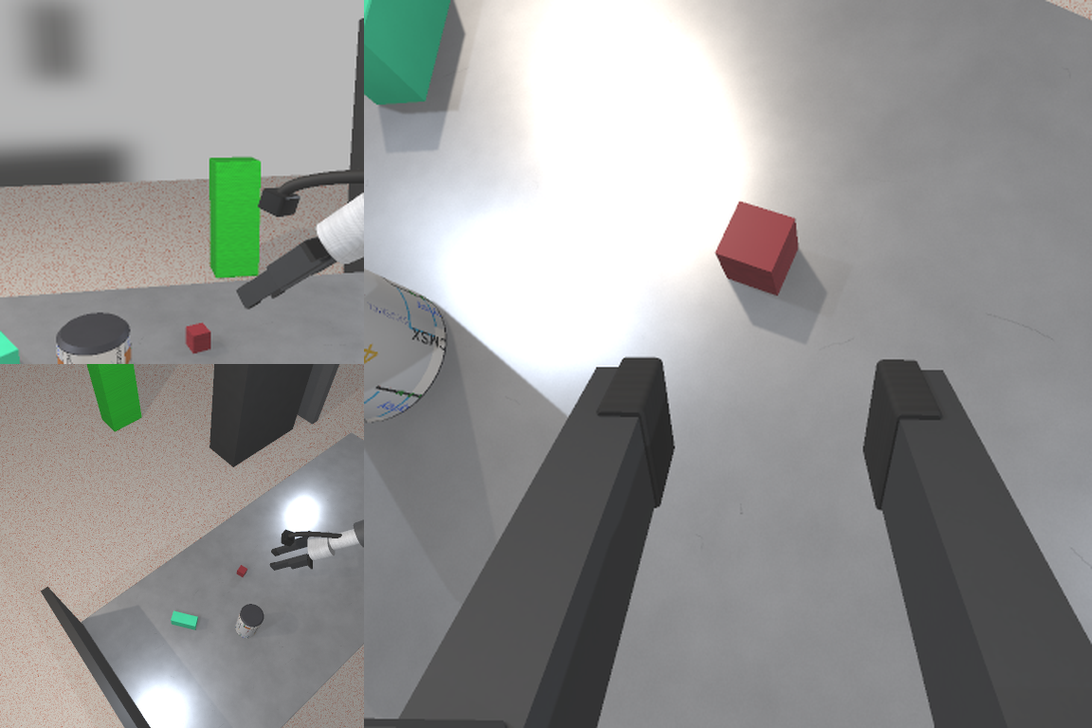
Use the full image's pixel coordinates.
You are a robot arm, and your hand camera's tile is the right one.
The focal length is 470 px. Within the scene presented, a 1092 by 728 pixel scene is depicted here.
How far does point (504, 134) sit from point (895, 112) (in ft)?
0.676

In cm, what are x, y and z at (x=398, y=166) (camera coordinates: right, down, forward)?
(-18.0, -10.9, 27.3)

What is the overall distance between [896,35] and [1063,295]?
0.508 feet

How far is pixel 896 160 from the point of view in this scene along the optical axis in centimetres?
21.4

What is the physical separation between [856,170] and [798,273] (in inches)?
2.30

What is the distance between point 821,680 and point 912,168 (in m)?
0.218

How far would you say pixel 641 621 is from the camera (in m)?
0.189

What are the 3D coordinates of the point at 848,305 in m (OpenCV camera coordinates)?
(0.054, -0.026, 0.202)

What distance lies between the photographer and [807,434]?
0.193 metres

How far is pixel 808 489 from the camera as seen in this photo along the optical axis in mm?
187

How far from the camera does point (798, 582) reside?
18.0cm

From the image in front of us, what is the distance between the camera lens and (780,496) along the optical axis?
18.9cm

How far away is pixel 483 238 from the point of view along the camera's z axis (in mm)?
250

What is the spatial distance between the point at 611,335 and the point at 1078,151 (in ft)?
0.745

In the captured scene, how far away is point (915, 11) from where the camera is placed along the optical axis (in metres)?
0.232

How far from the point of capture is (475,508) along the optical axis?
8.45 inches

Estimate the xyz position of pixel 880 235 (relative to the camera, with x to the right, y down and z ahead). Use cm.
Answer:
(7.0, -5.8, 20.7)
